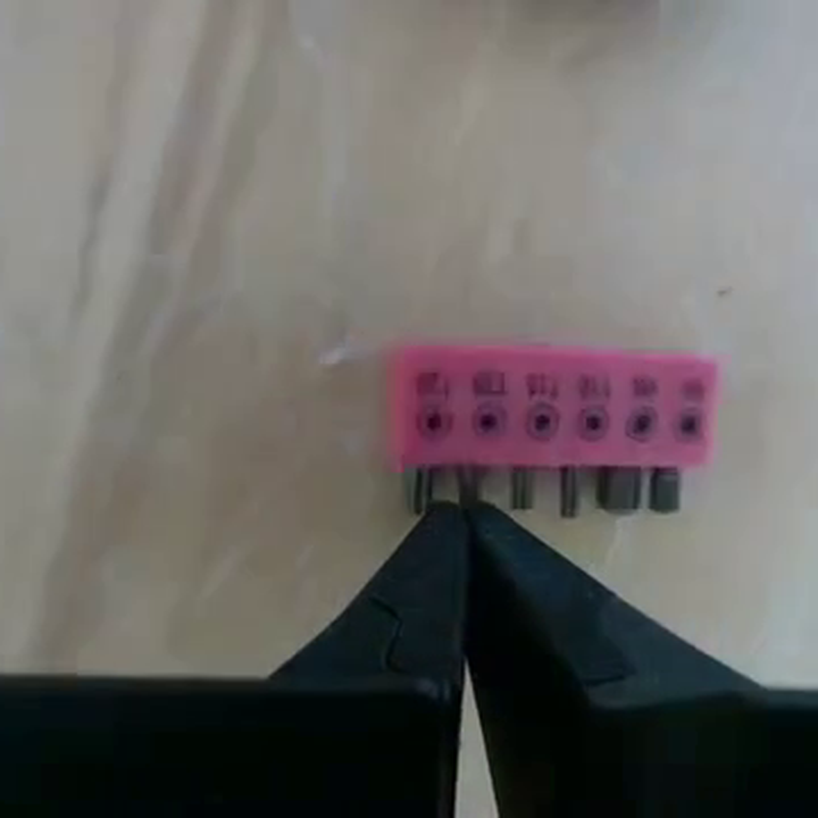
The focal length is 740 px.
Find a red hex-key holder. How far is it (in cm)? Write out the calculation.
Pixel: (521, 410)
Edge pixels: (391, 430), (712, 430)
Size in pixels = 712 − 391 = 321 px
True size ≈ 4.7 cm
Depth = focal length × true size ÷ size in pixels = 740 × 4.7 ÷ 321 = 10.8 cm
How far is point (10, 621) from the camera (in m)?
0.10
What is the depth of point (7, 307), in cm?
9.6
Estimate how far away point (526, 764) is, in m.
0.07
